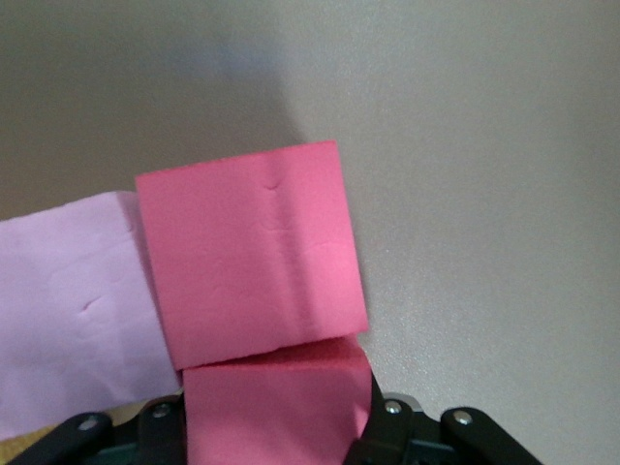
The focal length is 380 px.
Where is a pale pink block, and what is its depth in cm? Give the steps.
Pixel: (250, 234)
Opposite edges: (154, 273), (352, 235)
Size in the image = sqrt((352 - 154)^2 + (273 - 235)^2) = 202 px
Physical size: about 6.0 cm
Depth = focal length * physical size / size in the image = 380 * 6.0 / 202 = 11.3 cm
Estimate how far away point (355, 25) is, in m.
0.169
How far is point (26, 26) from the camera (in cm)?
16.3
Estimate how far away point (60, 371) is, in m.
0.113
